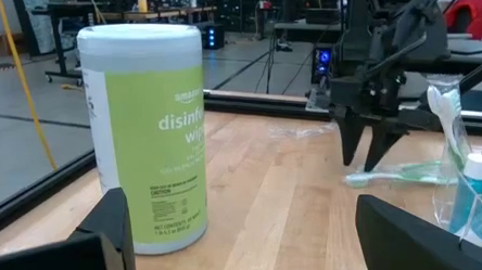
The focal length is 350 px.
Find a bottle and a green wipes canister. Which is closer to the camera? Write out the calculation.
Bottle: pixel (473, 179), depth ~ 34.4 cm
Green wipes canister: pixel (140, 59), depth ~ 27.2 cm
Compare the depths: 27.2 < 34.4
Answer: green wipes canister
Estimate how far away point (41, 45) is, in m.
5.21
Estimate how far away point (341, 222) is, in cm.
40.6
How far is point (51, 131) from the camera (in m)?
2.90
